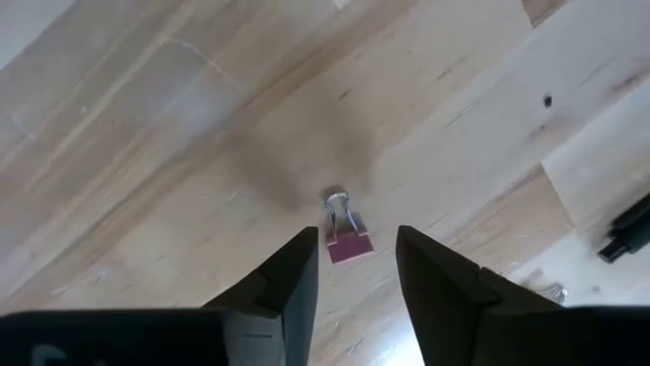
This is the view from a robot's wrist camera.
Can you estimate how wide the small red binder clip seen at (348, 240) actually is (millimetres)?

13 millimetres

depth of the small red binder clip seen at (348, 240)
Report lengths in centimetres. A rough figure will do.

12 centimetres

